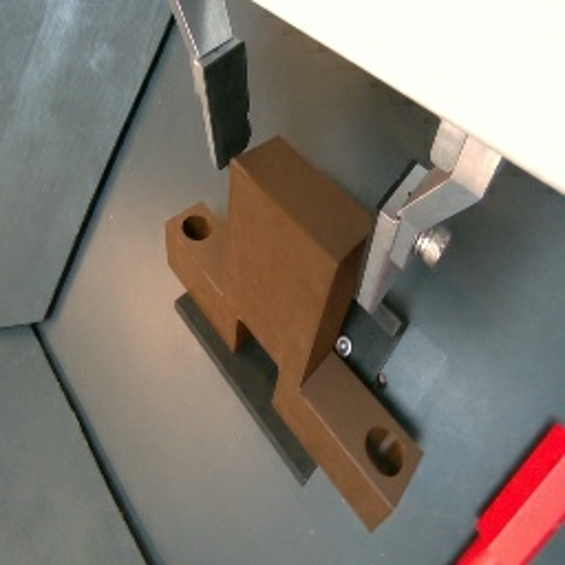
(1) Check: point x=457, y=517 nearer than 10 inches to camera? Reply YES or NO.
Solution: YES.
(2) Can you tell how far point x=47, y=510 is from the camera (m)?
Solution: Around 0.276 meters.
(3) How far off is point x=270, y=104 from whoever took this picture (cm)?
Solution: Approximately 25.1 centimeters.
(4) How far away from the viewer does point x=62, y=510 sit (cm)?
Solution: 27.8 centimeters, roughly.
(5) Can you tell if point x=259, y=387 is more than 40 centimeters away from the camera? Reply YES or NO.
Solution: NO.
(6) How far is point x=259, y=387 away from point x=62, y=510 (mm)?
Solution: Around 200 millimeters, point to point.
